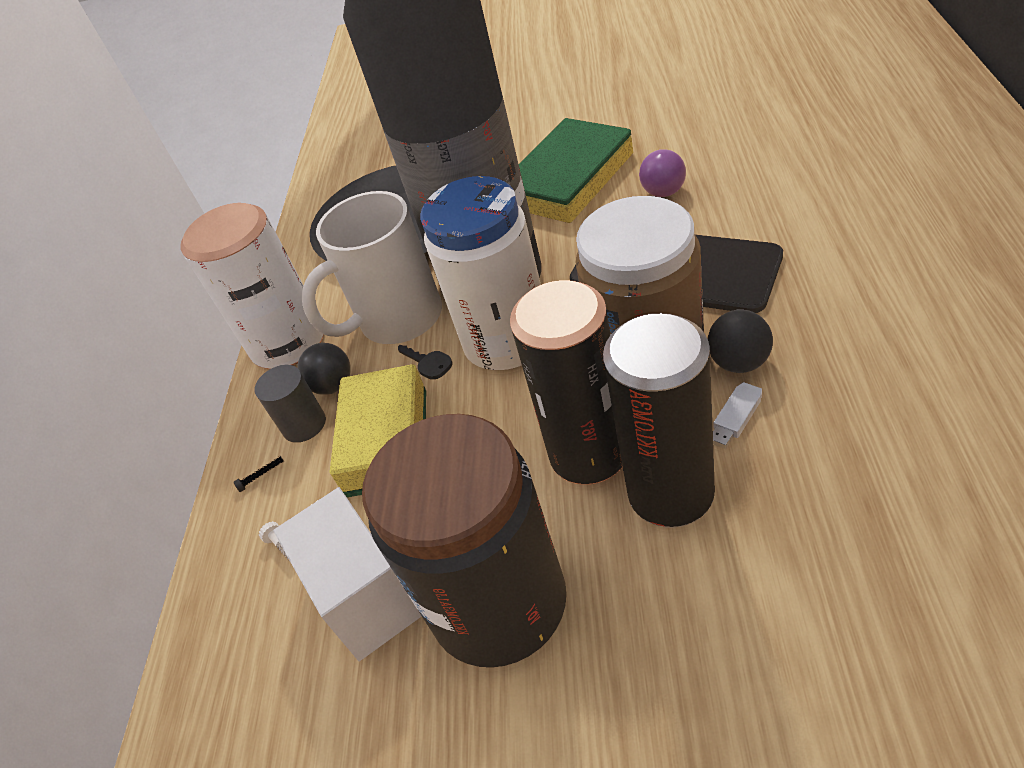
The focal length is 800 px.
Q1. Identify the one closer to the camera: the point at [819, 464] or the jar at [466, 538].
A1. The jar at [466, 538]

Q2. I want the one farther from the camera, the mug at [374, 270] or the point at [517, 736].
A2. The mug at [374, 270]

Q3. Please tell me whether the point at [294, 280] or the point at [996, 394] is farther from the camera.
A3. The point at [294, 280]

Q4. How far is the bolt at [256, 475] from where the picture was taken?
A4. ~22.6 in

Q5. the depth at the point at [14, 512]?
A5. ~33.3 in

